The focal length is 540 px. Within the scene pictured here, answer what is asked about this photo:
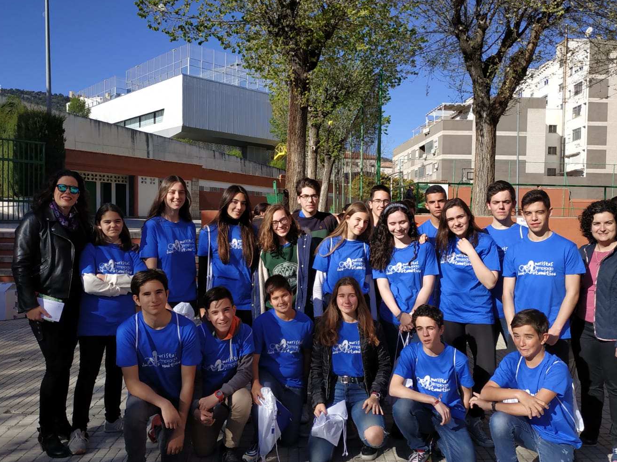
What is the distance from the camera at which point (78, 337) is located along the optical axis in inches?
144

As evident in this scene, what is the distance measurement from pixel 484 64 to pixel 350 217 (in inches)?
343

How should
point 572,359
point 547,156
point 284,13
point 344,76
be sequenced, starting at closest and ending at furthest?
point 572,359 → point 284,13 → point 344,76 → point 547,156

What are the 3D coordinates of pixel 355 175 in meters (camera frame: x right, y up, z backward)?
(2.47, 2.91, -28.58)

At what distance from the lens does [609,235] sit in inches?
140

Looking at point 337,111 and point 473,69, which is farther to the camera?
point 337,111

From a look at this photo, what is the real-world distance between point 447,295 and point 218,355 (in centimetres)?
168

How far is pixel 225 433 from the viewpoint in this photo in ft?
11.5

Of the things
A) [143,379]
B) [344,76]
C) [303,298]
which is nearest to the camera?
[143,379]

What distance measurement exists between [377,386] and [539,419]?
3.36 feet

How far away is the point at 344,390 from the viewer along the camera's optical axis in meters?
3.69

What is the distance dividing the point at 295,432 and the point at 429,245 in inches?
63.9

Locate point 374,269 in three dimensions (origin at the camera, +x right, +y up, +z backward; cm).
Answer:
(49, -29, -405)

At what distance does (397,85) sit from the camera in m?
17.5

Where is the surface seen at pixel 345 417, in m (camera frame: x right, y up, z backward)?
(0.24, -1.20, -3.43)

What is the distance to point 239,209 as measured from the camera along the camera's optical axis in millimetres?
4330

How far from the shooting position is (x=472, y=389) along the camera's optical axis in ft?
12.1

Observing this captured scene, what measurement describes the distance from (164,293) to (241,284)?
0.98 metres

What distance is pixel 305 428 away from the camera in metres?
4.00

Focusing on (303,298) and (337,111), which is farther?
(337,111)

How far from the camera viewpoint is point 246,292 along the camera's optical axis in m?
4.28

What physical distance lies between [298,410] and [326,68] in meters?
18.3

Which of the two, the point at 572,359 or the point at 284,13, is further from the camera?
the point at 284,13
